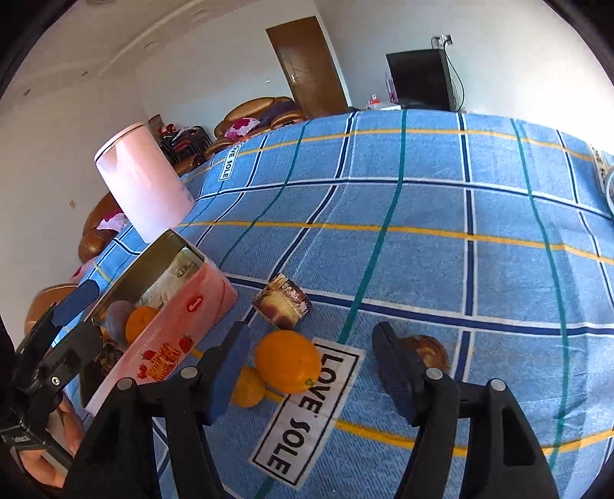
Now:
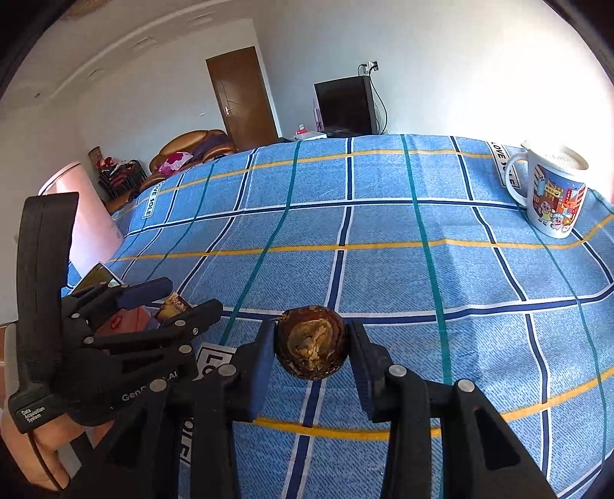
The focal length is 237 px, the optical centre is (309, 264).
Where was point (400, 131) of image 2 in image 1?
[478, 110]
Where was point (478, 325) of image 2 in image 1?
[591, 345]
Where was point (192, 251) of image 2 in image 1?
[288, 220]
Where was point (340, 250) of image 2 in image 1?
[470, 240]
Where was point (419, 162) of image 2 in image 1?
[531, 152]
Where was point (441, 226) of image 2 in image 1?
[558, 229]
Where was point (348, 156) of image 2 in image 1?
[461, 134]
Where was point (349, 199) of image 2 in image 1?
[467, 181]
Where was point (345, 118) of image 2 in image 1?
[419, 90]
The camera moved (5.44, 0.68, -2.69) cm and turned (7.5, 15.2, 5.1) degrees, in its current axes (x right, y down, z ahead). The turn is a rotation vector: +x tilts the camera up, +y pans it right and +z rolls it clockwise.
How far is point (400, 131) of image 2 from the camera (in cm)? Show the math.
Match in image 1: (478, 110)
Lens distortion: too large to triangulate
Depth: about 125.6 cm
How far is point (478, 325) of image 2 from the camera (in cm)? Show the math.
Match in image 1: (591, 345)
Lens distortion: too large to triangulate
Depth: about 12.4 cm
